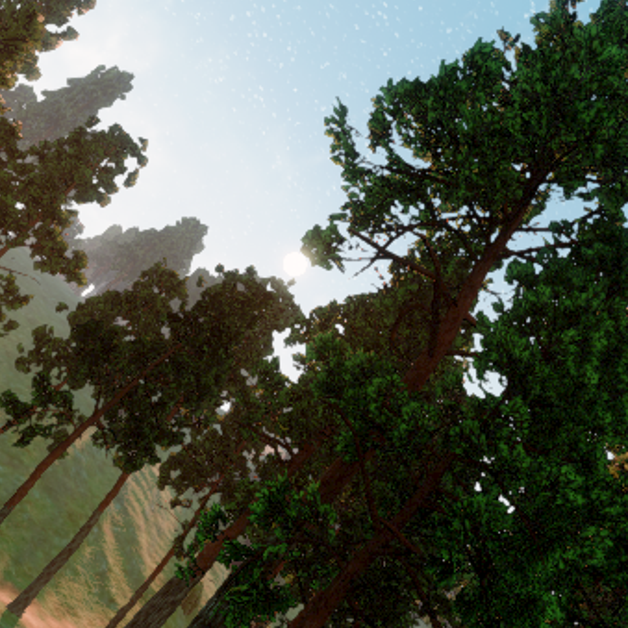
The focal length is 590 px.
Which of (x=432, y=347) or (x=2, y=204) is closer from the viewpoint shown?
(x=432, y=347)

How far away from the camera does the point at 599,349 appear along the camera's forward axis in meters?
16.2

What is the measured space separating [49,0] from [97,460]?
2033 inches

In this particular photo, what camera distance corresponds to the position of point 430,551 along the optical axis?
31.9 m

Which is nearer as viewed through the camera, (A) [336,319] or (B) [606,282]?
(B) [606,282]

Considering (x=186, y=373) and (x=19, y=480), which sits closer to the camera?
(x=186, y=373)

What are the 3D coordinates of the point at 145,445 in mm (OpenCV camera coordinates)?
(-9599, 7648, 36914)

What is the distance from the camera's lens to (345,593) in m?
16.6

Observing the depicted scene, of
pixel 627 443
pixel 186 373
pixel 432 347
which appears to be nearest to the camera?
pixel 627 443

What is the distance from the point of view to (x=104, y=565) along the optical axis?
60.2 m

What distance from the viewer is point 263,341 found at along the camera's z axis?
2036 inches

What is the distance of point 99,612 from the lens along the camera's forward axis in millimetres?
54257

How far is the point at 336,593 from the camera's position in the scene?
1643cm

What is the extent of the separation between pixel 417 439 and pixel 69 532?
1958 inches

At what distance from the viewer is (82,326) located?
110 ft

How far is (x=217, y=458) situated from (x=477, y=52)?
38.9 meters

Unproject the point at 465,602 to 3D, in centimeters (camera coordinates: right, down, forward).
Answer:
(529, 978, 2002)

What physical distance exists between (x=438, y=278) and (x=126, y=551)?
181ft

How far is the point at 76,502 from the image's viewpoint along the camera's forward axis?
212 ft

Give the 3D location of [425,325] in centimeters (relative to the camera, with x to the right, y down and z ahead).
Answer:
(749, 65, 3821)

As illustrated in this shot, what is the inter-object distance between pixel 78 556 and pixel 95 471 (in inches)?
650

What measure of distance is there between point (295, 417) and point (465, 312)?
42.2 feet

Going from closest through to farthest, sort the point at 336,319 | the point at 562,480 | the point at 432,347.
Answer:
the point at 562,480, the point at 432,347, the point at 336,319
